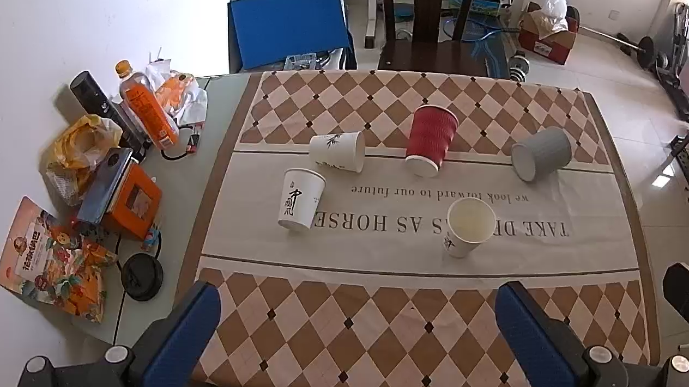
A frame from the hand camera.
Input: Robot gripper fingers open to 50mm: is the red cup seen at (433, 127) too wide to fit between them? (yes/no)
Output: Yes.
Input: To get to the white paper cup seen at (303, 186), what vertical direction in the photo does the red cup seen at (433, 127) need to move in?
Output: Down.
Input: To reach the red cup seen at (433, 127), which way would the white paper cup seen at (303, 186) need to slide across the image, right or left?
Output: Right.
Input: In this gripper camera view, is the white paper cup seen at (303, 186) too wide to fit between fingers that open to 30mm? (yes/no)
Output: Yes.
